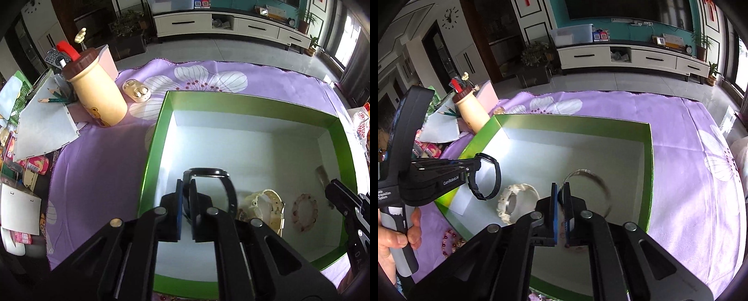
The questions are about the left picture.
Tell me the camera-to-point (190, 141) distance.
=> It's about 20.7 centimetres away.
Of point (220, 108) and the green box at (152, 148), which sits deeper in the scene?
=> Point (220, 108) is the more distant one.
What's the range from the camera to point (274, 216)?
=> Point (274, 216) sits about 13.5 centimetres away.
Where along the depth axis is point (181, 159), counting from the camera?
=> Estimated at 19.5 centimetres.
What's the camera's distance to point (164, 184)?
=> About 17.3 centimetres.
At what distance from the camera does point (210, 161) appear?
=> Depth: 19.1 centimetres.
